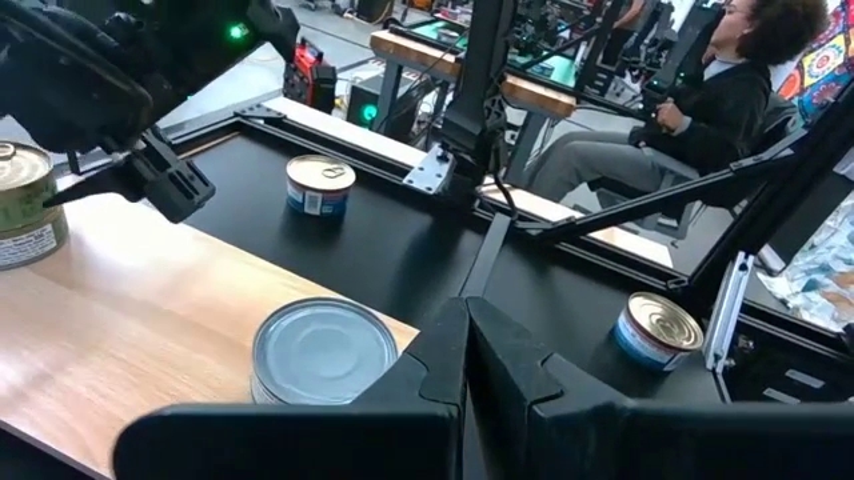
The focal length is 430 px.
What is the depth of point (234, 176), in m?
0.58
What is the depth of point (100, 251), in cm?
35.6
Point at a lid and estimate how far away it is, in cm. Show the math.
Position in the image: (318, 172)
Opposite edges: (287, 172), (354, 172)
Size in the image = 354 − 287 = 67 px
Real size ≈ 8.7 cm
Distance from the camera = focal length × real size ÷ size in the image = 430 × 8.7 ÷ 67 = 55.8 cm
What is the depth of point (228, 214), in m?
0.52
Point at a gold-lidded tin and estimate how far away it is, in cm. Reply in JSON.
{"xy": [657, 331], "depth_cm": 48.1}
